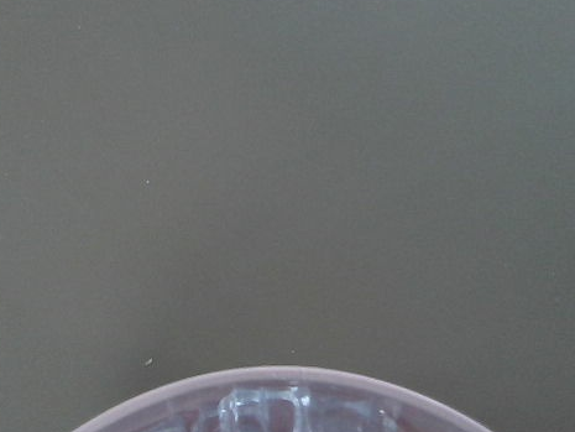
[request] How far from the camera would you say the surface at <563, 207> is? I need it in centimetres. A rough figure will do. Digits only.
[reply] 26
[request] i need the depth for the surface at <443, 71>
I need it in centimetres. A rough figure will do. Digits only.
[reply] 28
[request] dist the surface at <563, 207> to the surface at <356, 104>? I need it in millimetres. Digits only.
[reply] 104
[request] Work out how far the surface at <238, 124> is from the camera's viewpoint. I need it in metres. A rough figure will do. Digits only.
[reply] 0.27
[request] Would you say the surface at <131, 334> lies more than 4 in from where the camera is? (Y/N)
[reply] Y
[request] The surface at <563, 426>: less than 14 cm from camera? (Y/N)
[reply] N
